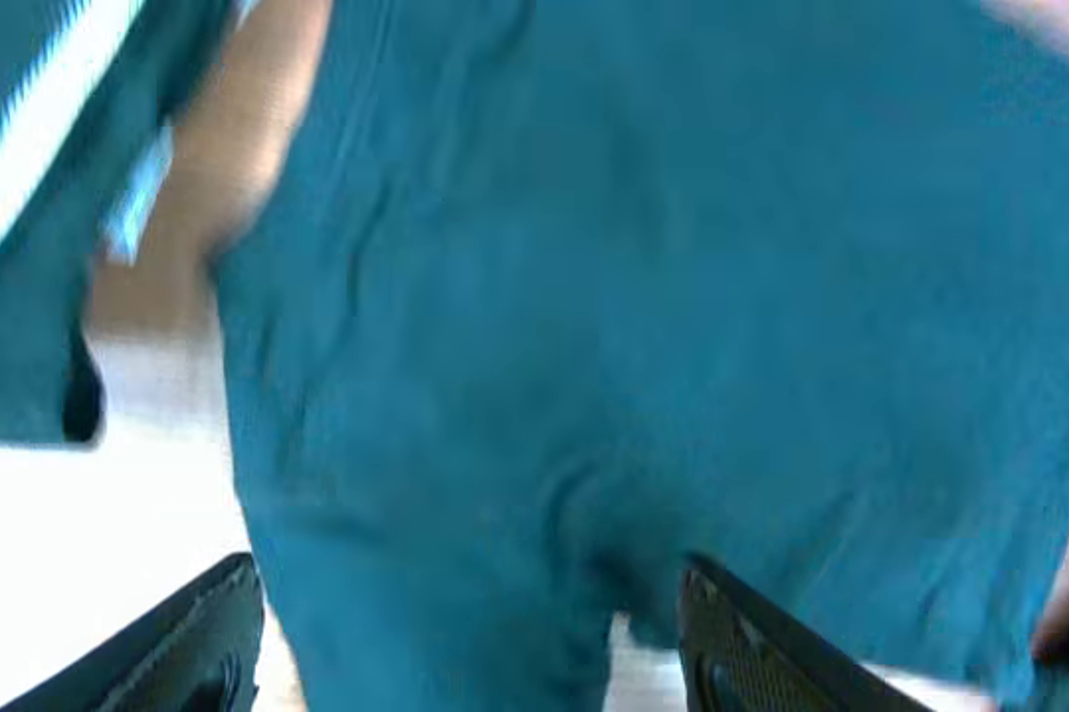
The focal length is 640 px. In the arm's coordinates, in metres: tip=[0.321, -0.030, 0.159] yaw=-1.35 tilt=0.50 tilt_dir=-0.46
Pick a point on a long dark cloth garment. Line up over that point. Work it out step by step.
Long dark cloth garment: at (664, 285)
Spot straight below the gripper: (332, 410)
Error right in the image ~ 0.153 m
Error up in the image ~ 0.053 m
Image right, in the arm's axes = (cos(yaw), sin(yaw)) = (cos(-1.35), sin(-1.35)) = (0.219, -0.976)
Image up, in the arm's axes = (-sin(yaw), cos(yaw)) = (0.976, 0.219)
Move = error right * image right + error up * image up = 0.153 * (0.219, -0.976) + 0.053 * (0.976, 0.219) = (0.085, -0.138) m
Target = tip + move = (0.321, -0.030) + (0.085, -0.138) = (0.406, -0.168) m
Length of the move = sqrt(0.085**2 + (-0.138)**2) = 0.162 m
Lined up before moving (within 0.02 m)? 0.162 >= 0.02, so no
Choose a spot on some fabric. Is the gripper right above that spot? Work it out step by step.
Fabric: at (4, 386)
Spot straight below the gripper: (332, 410)
Error right in the image ~ -0.090 m
Error up in the image ~ 0.019 m
Image right, in the arm's axes = (cos(yaw), sin(yaw)) = (cos(-1.35), sin(-1.35)) = (0.219, -0.976)
Image up, in the arm's axes = (-sin(yaw), cos(yaw)) = (0.976, 0.219)
Move = error right * image right + error up * image up = -0.090 * (0.219, -0.976) + 0.019 * (0.976, 0.219) = (-0.001, 0.092) m
Target = tip + move = (0.321, -0.030) + (-0.001, 0.092) = (0.320, 0.062) m
Length of the move = sqrt((-0.001)**2 + 0.092**2) = 0.092 m
Lined up (within 0.02 m)? 0.092 >= 0.02, so no
